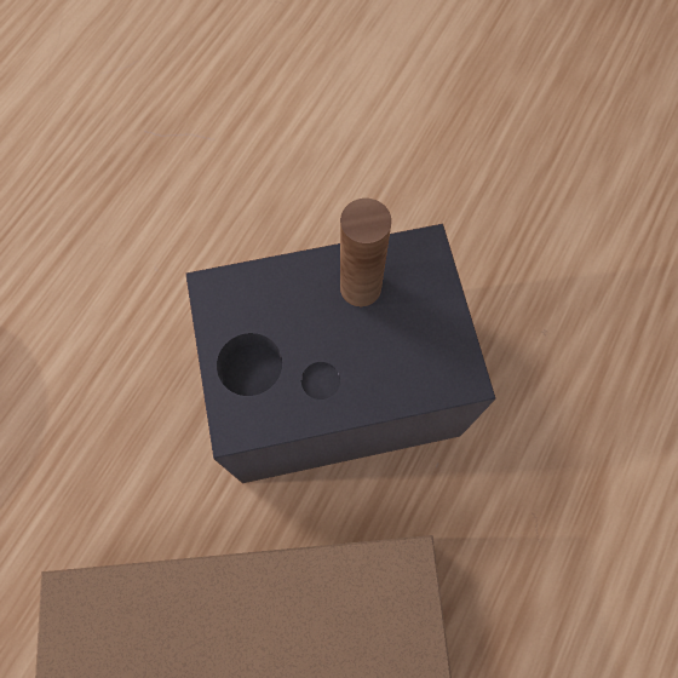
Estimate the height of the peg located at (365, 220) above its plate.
53 millimetres
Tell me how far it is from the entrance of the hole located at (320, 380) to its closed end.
3 millimetres
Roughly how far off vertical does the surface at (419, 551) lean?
90°
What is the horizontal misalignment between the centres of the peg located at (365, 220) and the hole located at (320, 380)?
41 millimetres
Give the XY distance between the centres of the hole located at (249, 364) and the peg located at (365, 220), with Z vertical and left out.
53 millimetres
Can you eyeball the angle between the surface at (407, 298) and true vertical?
90°
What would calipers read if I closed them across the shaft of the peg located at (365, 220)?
16 millimetres
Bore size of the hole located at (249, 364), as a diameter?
25 millimetres
